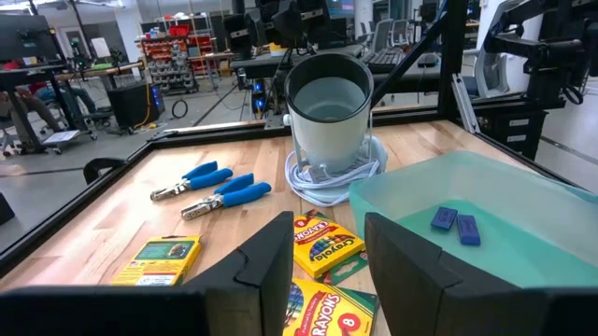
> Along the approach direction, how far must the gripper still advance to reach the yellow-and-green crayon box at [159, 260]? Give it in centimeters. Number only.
18.6
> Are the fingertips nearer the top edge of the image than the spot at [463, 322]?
yes
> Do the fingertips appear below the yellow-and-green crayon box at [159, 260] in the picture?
no
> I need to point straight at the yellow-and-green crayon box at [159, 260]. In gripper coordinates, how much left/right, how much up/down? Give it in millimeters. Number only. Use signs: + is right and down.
[-171, 155]
